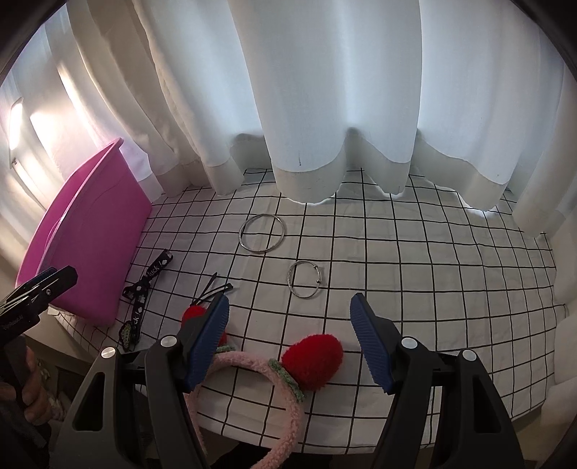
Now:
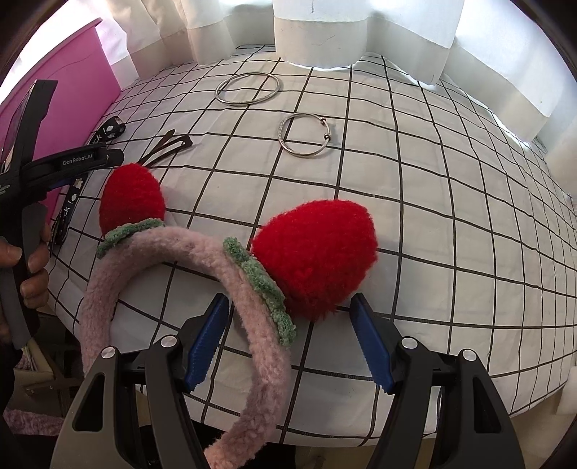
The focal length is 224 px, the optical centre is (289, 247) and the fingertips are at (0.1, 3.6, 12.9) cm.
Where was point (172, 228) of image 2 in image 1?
[239, 352]
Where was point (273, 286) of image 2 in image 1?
[293, 381]
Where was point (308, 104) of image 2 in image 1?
[305, 249]
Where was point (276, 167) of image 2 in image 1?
[289, 307]
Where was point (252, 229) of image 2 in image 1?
[279, 347]
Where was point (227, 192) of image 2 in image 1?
[262, 325]
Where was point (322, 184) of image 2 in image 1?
[316, 316]
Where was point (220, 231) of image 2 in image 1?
[262, 348]
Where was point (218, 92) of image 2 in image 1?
[241, 235]
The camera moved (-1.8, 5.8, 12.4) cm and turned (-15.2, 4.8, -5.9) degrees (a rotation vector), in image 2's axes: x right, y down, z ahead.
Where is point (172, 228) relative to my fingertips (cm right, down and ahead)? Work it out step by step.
Same point in image 1: (239, 352)
Lens distortion: too large to triangulate
Estimated depth ≈ 11.3 cm
Right of the camera ≈ -6.6 cm
Down from the camera ≈ -1.1 cm
Offset = (right, down, depth) - fingertips = (-6.6, -1.1, 11.3) - (0.1, 3.6, 12.9) = (-6.7, -4.7, -1.6) cm
Between the fingers? no
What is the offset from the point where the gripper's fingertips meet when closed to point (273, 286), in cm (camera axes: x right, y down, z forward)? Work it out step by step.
Same point in image 1: (293, 381)
Lens distortion: too large to triangulate
Estimated depth ≈ 8.7 cm
Right of the camera = (x - centre x) · depth / focal length = (273 - 289) · 8.7 / 224 = -0.6 cm
Down from the camera = (y - centre y) · depth / focal length = (286 - 247) · 8.7 / 224 = 1.5 cm
Offset = (right, down, depth) - fingertips = (-0.6, 1.5, 8.7) - (0.1, 3.6, 12.9) = (-0.7, -2.1, -4.2) cm
Between the fingers? no
